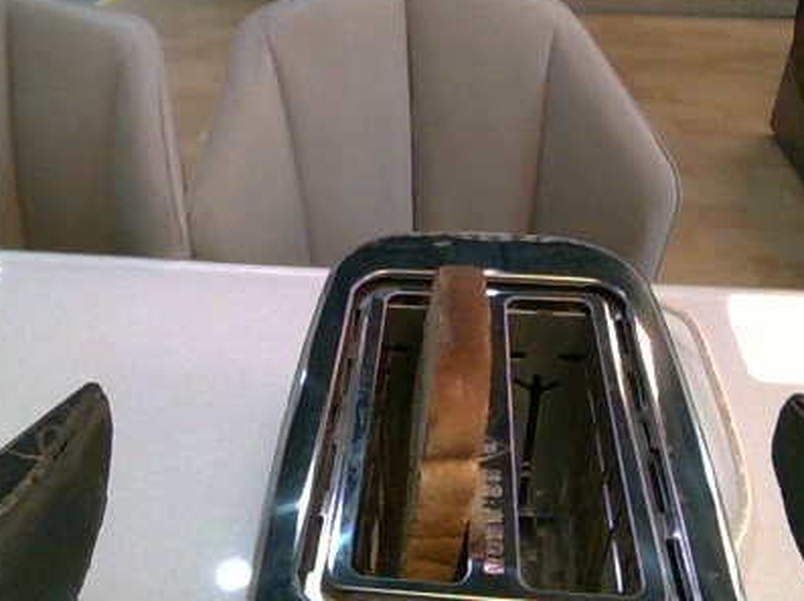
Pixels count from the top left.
### To get the tool pointing straight at the toaster near [507, 460], which way do I go and by how much, in inches? Return JSON. Count right and up as positive.
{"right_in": 1.5, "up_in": -5.6}

### Teleop check — nudging the hand 10 in forward, would it still be short of the toaster near [507, 460]? Return JSON.
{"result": false}

